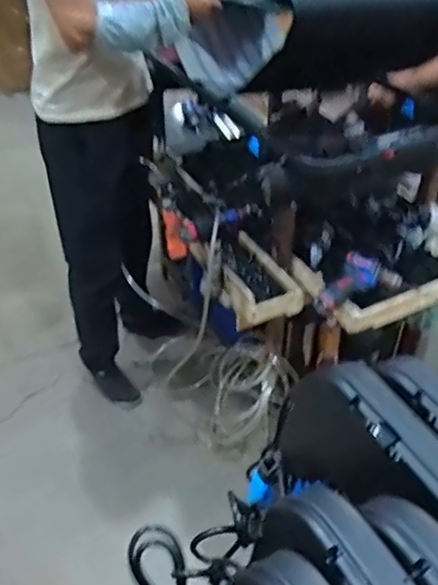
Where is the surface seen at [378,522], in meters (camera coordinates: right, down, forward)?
(0.129, 0.185, 0.455)

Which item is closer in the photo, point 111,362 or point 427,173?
point 427,173

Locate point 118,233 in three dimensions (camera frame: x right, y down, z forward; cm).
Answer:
(-31.1, -18.2, 176.9)

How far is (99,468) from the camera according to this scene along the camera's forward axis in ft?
5.686

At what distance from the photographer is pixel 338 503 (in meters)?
0.473

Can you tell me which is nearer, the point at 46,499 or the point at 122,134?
the point at 122,134

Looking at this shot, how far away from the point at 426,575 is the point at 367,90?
1.556 meters

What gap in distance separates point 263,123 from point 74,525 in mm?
1480

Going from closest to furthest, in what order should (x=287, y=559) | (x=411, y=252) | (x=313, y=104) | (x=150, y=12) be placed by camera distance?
(x=287, y=559)
(x=150, y=12)
(x=411, y=252)
(x=313, y=104)

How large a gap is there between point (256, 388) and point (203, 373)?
348mm

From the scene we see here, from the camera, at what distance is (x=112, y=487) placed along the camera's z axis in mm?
1694

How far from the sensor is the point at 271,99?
2.034 m

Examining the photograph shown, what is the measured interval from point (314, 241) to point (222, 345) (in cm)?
44.5

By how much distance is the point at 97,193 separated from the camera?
5.436 ft

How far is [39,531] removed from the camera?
162.3 cm

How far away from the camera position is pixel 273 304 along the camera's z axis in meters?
1.341

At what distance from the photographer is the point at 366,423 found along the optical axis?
522 millimetres

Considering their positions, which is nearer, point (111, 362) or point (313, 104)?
point (111, 362)

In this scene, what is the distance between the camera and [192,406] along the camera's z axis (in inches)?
71.42

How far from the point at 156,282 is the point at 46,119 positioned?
1005mm

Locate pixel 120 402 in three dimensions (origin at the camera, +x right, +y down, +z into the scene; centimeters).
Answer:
(-32.3, 35.8, 185.6)

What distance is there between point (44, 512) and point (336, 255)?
1119 millimetres

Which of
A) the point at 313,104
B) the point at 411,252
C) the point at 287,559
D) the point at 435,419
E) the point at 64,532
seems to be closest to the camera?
the point at 287,559
